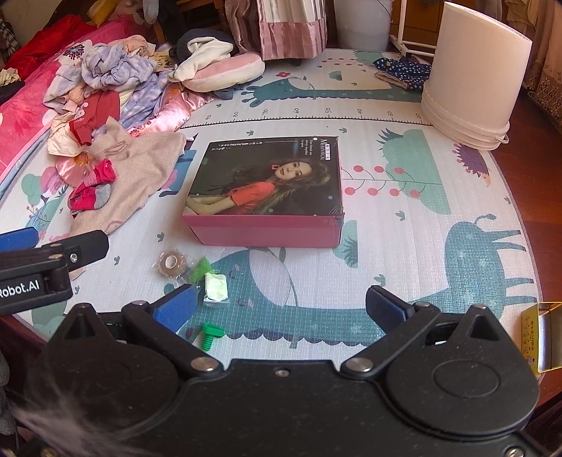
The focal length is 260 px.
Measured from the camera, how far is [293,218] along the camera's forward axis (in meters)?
0.425

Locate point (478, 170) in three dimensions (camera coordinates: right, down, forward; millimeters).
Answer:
(544, -159, 562)

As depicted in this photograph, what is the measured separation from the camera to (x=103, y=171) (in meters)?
0.549

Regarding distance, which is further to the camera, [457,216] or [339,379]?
[457,216]

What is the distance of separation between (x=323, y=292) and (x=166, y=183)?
0.502 meters

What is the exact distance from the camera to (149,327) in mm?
71

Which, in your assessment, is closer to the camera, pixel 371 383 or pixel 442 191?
pixel 371 383

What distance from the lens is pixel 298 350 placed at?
15.77 inches

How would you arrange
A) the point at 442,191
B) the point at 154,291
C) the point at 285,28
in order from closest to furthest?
the point at 154,291, the point at 442,191, the point at 285,28

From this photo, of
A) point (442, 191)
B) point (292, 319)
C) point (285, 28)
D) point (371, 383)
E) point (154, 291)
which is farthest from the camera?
point (285, 28)

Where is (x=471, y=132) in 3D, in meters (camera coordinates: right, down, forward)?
(0.545, -0.275, 0.570)

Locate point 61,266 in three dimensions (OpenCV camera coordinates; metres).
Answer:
(-0.111, 0.019, 0.095)

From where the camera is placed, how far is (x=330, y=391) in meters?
0.049

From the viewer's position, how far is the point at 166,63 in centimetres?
90.0

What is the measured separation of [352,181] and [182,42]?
84.6 cm

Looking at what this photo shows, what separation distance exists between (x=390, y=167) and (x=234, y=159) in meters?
0.374

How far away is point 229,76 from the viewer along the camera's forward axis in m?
0.794

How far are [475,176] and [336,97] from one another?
51.5 centimetres

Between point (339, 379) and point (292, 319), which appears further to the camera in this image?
point (292, 319)

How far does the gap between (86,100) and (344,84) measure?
97.5 cm

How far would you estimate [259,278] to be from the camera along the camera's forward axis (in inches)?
18.95

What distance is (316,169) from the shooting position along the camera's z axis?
1.522ft

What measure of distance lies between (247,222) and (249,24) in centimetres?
90.5
